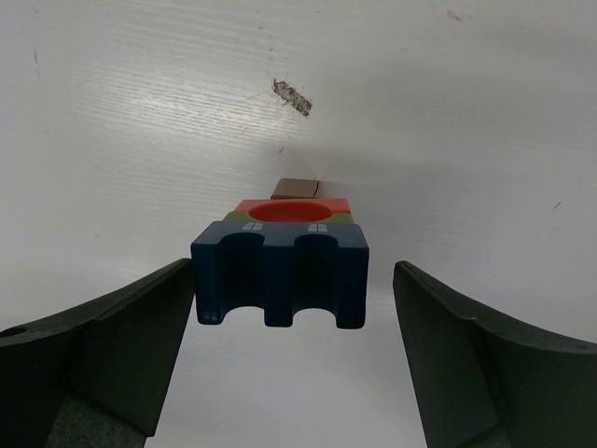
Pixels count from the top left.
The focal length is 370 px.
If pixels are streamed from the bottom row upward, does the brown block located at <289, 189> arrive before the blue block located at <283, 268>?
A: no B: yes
A: no
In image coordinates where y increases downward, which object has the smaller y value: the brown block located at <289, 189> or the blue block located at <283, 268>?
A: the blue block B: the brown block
B: the brown block
